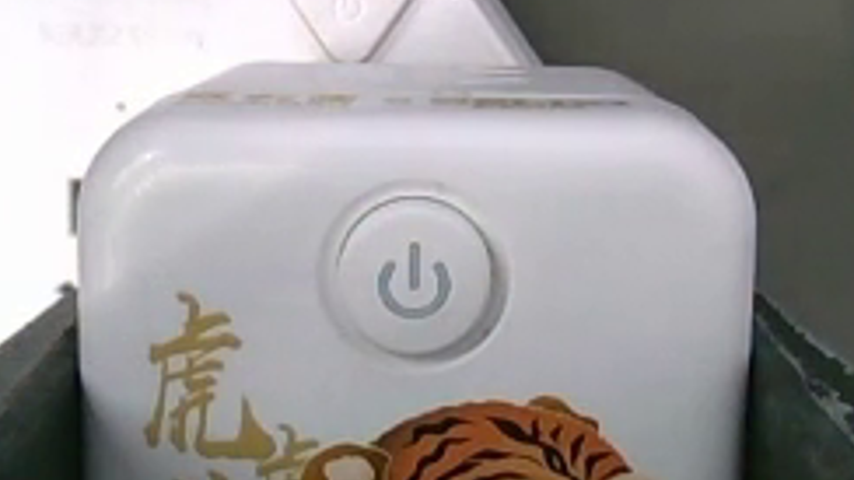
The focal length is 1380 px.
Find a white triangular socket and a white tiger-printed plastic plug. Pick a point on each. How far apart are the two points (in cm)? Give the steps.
White triangular socket: at (43, 61), depth: about 18.1 cm
White tiger-printed plastic plug: at (414, 327), depth: about 11.0 cm
Gap in the image plane: about 5.7 cm
Depth gap = 18.1 - 11.0 = 7.1 cm
Total distance = sqrt(gap in the image plane^2 + depth gap^2) = sqrt(5.7^2 + 7.1^2) = 9.1 cm
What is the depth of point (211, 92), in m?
0.124
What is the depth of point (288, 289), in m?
0.110
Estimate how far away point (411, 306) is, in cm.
11.0
